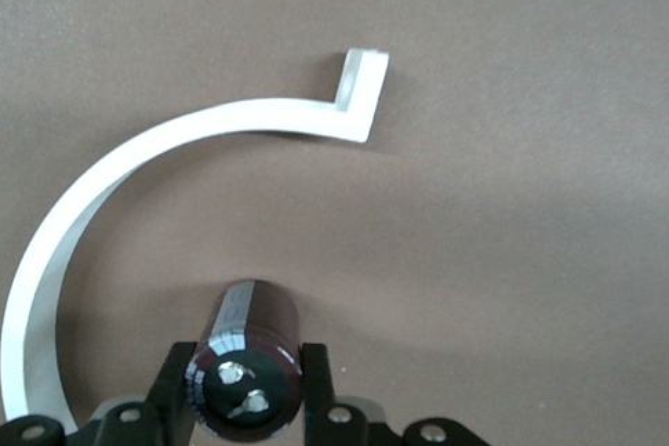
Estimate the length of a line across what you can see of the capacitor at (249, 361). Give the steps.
Physical size ~ 2.7 cm
Opposite edges: (191, 361), (300, 361)
Apparent size = 300 - 191 = 109 px
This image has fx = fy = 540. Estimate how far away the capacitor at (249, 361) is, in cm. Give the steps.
Depth = focal length * physical size / apparent size = 540 * 2.7 / 109 = 13.4 cm
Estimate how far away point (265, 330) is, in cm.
13.4
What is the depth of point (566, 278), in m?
0.182
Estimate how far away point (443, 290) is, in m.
0.180
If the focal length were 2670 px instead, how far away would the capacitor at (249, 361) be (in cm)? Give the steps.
Depth = focal length * physical size / apparent size = 2670 * 2.7 / 109 = 66.1 cm
